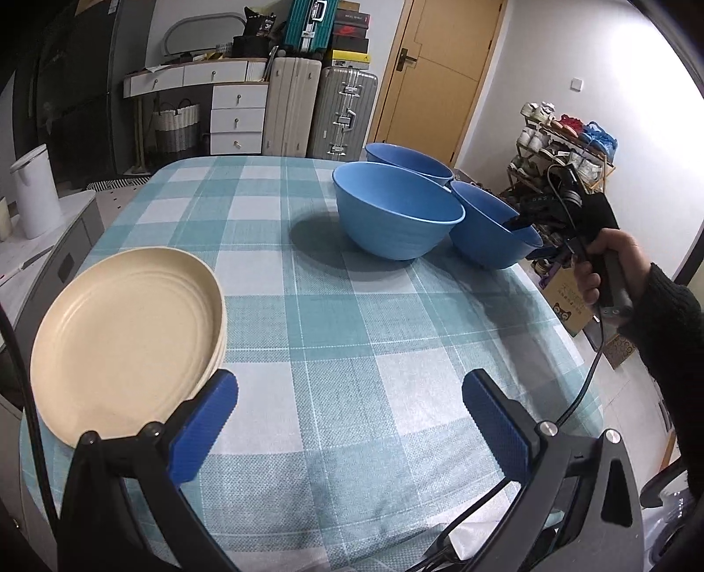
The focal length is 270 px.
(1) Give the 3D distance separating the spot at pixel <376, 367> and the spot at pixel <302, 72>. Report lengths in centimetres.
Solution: approximately 165.4 centimetres
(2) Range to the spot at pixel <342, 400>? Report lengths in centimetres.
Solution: approximately 19.9 centimetres
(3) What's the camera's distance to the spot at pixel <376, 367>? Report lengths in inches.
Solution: approximately 8.9 inches
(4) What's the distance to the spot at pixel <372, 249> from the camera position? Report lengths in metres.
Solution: approximately 0.303 metres
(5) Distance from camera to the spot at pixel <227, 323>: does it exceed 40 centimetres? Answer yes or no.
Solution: no
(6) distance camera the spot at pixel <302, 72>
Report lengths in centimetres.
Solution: approximately 116.3 centimetres
